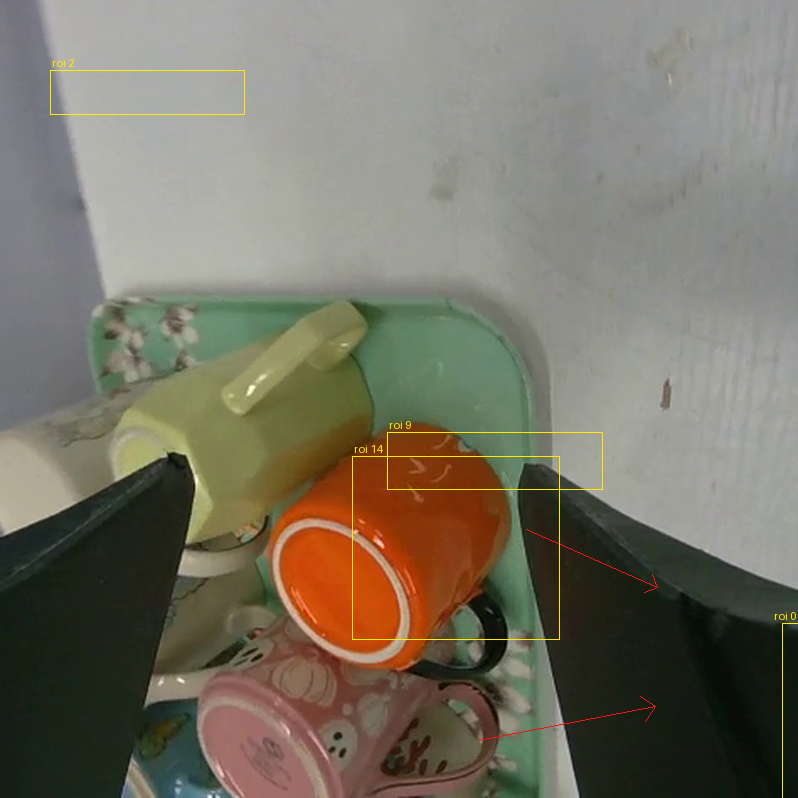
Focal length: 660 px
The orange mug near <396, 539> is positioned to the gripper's right.
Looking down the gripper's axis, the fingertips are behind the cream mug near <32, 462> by 10cm.
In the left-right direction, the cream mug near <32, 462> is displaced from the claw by 17cm left.
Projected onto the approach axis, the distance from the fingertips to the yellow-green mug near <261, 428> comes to 9cm.
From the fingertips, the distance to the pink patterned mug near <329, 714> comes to 19cm.
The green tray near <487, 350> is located 17cm from the end effector's fingertips.
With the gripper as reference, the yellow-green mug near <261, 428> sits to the left.
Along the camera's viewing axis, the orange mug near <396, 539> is 26cm out.
